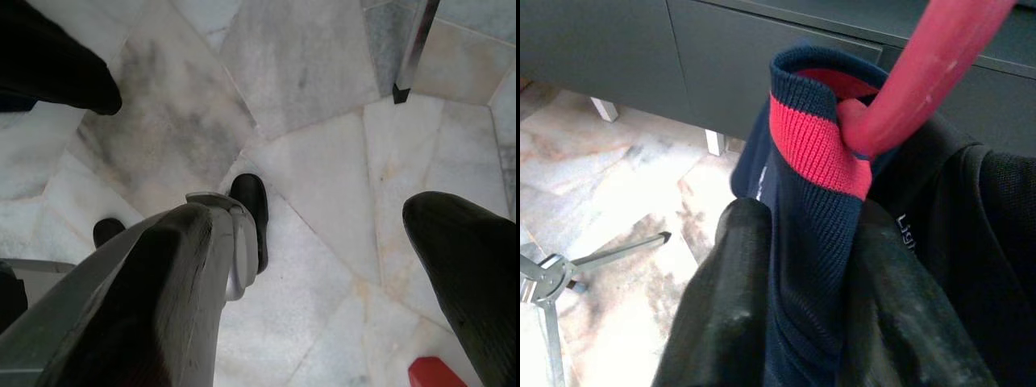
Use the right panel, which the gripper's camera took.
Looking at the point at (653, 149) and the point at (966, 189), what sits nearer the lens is the point at (966, 189).
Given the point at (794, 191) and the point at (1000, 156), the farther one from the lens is the point at (1000, 156).
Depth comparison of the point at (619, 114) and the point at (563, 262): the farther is the point at (619, 114).
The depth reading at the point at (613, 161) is 0.977 metres.
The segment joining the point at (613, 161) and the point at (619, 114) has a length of 0.193 metres.
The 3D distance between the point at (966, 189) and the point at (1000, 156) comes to 0.016 metres.
